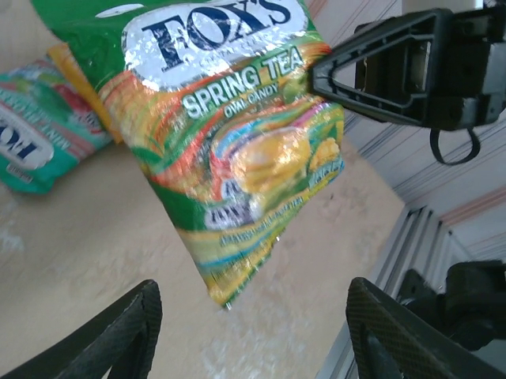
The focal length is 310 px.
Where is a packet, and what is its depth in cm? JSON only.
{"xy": [201, 80], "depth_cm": 14.4}
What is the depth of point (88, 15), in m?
0.134
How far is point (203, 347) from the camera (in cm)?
30.0
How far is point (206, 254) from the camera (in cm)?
16.5
